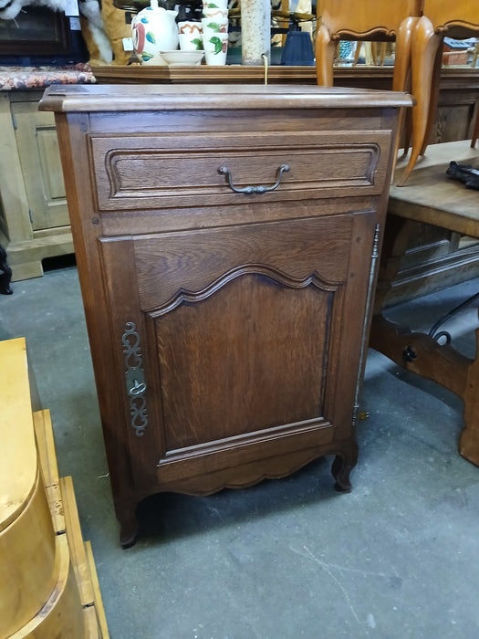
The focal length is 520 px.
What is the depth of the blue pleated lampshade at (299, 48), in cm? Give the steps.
Opposite edges: (297, 30), (297, 66)
Physical size ≈ 11.4 cm
Apparent size = 66 - 30 = 36 px
Distance from the camera = focal length × physical size / apparent size = 520 × 11.4 / 36 = 164.7 cm
